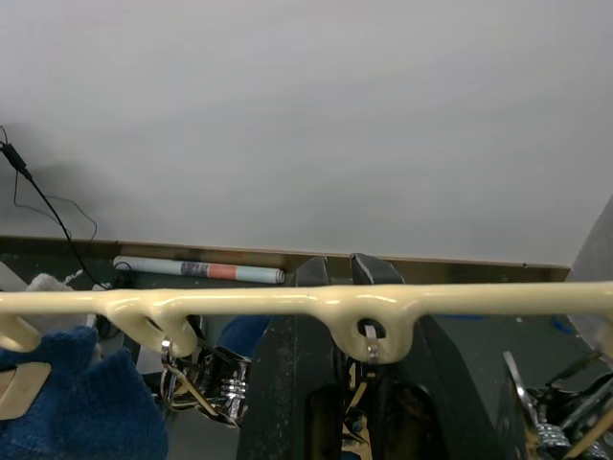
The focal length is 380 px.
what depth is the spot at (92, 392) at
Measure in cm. 15.4 cm
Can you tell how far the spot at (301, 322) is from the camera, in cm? 7.0 cm
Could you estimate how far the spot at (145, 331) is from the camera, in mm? 70 mm
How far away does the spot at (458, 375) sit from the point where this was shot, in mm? 62 mm
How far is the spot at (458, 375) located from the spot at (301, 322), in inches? 1.1 in
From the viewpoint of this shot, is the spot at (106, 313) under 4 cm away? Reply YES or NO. NO
